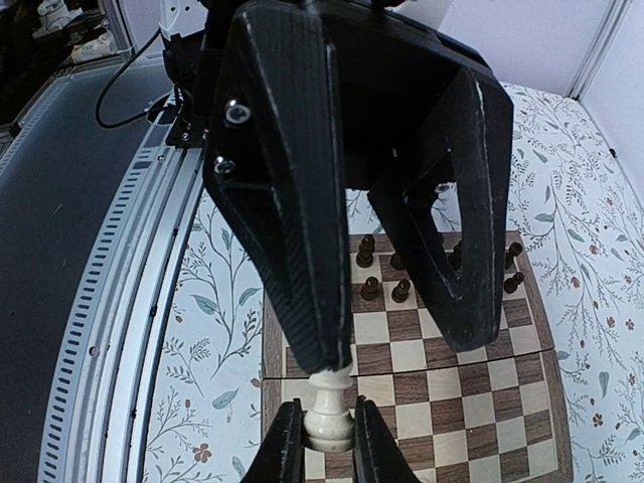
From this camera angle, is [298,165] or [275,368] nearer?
[298,165]

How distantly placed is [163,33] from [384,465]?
19.15 inches

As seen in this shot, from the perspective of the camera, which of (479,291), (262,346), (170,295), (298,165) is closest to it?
(298,165)

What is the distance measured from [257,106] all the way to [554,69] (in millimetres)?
825

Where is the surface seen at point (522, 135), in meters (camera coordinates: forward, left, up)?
(0.488, -0.332, 0.172)

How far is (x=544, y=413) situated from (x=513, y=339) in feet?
0.267

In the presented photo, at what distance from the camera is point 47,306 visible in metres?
0.319

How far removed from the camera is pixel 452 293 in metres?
0.095

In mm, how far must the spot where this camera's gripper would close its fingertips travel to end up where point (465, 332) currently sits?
47

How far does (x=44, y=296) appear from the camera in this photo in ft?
1.068

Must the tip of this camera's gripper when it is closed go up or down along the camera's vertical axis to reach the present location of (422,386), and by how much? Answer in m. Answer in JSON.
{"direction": "down", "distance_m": 0.075}

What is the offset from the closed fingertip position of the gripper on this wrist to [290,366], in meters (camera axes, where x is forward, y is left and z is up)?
(0.185, 0.030, -0.057)

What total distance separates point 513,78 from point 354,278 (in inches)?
25.06

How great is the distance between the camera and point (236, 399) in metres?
0.285

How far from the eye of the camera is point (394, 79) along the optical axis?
9.4 cm

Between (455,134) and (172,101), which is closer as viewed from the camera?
(455,134)

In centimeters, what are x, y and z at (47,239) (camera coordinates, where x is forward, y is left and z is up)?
(36.8, 38.0, -0.2)

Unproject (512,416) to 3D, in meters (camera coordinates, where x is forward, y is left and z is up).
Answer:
(0.250, -0.172, -0.161)

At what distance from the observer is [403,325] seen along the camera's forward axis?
299mm

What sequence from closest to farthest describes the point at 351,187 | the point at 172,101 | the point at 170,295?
the point at 351,187 → the point at 170,295 → the point at 172,101

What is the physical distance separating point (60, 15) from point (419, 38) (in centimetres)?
138.5

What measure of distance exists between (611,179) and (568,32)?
333 millimetres

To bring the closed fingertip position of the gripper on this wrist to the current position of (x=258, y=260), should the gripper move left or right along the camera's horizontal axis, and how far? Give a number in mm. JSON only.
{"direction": "left", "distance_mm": 18}

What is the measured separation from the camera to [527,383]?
26.5cm

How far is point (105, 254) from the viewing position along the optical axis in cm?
35.9

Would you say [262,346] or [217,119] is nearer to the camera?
[217,119]

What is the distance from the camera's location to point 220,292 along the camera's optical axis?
1.119ft
